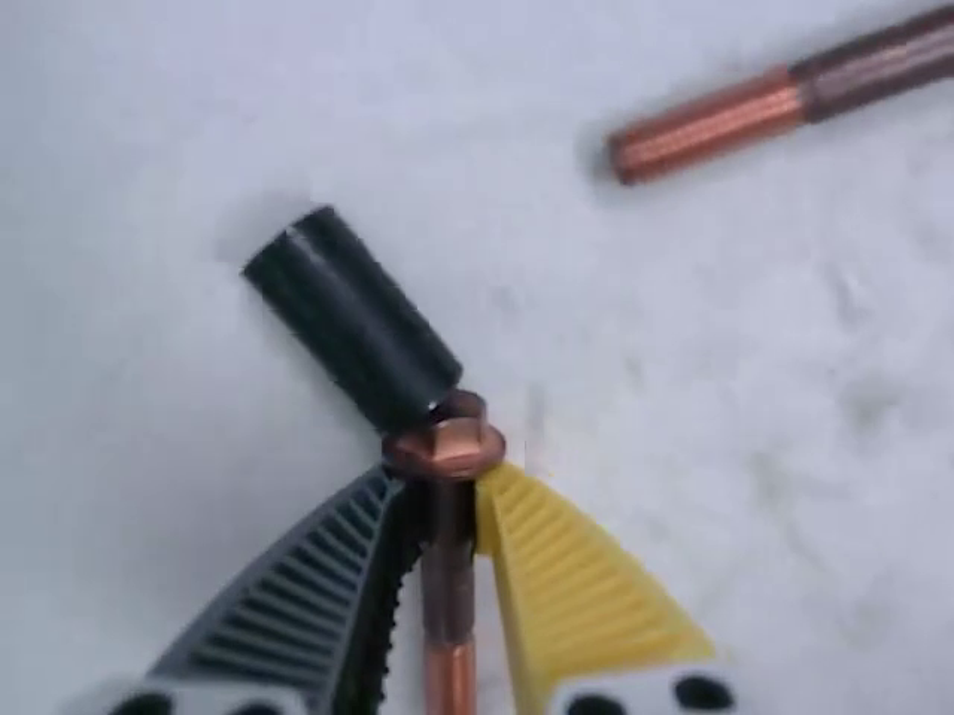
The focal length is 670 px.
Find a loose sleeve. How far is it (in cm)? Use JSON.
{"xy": [351, 316], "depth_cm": 11.1}
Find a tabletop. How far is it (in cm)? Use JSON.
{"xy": [746, 374], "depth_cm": 12.3}
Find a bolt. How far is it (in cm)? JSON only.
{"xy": [444, 627], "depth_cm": 12.3}
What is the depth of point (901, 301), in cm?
12.0
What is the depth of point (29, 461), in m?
0.130
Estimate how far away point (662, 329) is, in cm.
12.2
